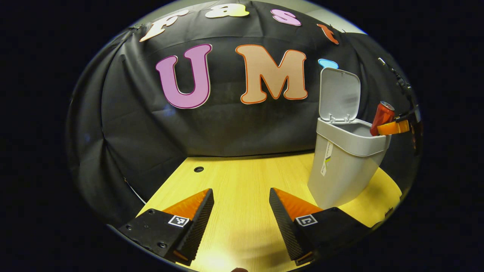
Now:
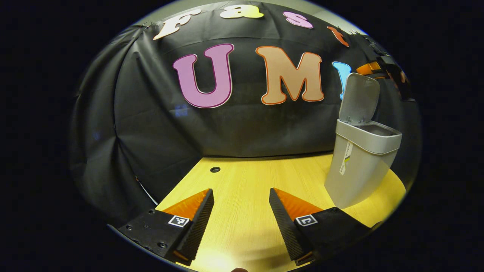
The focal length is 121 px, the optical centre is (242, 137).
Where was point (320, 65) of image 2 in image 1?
[304, 63]
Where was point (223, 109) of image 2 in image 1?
[203, 109]
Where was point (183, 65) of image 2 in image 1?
[165, 66]
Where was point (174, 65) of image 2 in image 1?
[156, 67]
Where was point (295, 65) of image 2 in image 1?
[277, 63]
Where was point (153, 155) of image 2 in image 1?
[139, 157]
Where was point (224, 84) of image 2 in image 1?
[202, 85]
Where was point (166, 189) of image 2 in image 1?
[152, 190]
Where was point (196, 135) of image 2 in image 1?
[179, 136]
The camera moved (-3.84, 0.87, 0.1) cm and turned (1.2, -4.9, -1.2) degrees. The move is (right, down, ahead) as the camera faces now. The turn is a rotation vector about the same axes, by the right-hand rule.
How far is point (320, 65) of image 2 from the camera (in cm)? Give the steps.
Same point in image 1: (304, 63)
Lens distortion: too large to triangulate
Depth by eye ≈ 37.6 cm
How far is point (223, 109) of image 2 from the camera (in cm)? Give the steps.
Same point in image 1: (203, 109)
Lens distortion: too large to triangulate
Depth by eye ≈ 48.4 cm
